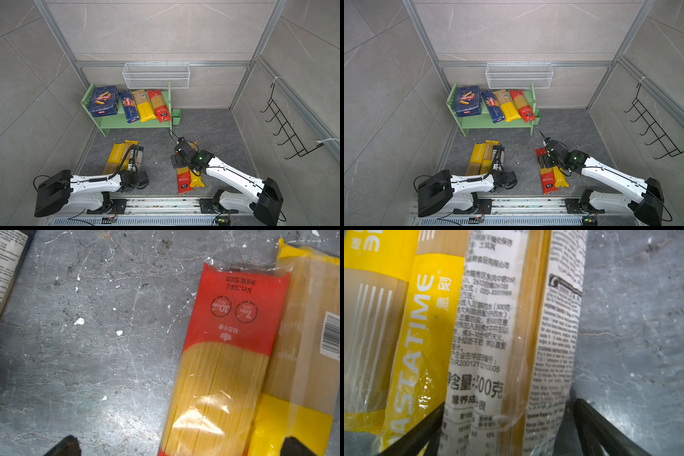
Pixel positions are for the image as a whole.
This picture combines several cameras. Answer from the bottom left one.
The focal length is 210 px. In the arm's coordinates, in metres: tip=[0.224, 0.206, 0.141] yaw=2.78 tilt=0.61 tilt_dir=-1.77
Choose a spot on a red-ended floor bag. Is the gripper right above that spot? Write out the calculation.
Red-ended floor bag: at (222, 382)
Going straight down, the gripper lands at: (197, 401)
Offset right in the picture ≈ 0.024 m
Offset up in the picture ≈ 0.016 m
Picture right, in the arm's axes = (cos(yaw), sin(yaw)) = (cos(2.78), sin(2.78)) = (-0.935, 0.354)
Picture up, in the arm's axes = (-sin(yaw), cos(yaw)) = (-0.354, -0.935)
Move = offset right × picture right + offset up × picture up = 0.024 × (-0.935, 0.354) + 0.016 × (-0.354, -0.935) = (-0.028, -0.006) m
New position = tip + move = (0.224, 0.206) + (-0.028, -0.006) = (0.196, 0.200) m
Distance to move = √((-0.028)² + (-0.006)²) = 0.029 m
Lined up (within 0.02 m)? 0.029 ≥ 0.02, so no
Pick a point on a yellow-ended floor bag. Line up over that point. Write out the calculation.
Yellow-ended floor bag: at (312, 347)
Going straight down, the gripper lands at: (197, 401)
Offset right in the picture ≈ 0.103 m
Offset up in the picture ≈ 0.047 m
Picture right, in the arm's axes = (cos(yaw), sin(yaw)) = (cos(2.78), sin(2.78)) = (-0.935, 0.354)
Picture up, in the arm's axes = (-sin(yaw), cos(yaw)) = (-0.354, -0.935)
Move = offset right × picture right + offset up × picture up = 0.103 × (-0.935, 0.354) + 0.047 × (-0.354, -0.935) = (-0.113, -0.007) m
New position = tip + move = (0.224, 0.206) + (-0.113, -0.007) = (0.111, 0.199) m
Distance to move = √((-0.113)² + (-0.007)²) = 0.113 m
Lined up already (within 0.02 m)? 0.113 ≥ 0.02, so no
